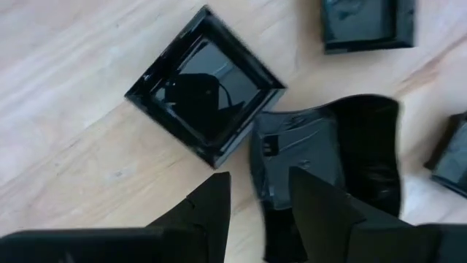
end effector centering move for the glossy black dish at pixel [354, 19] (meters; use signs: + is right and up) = (+0.062, +0.072)
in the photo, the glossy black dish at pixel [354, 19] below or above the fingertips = above
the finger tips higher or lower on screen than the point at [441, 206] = higher
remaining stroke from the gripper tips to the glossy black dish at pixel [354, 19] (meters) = 0.061
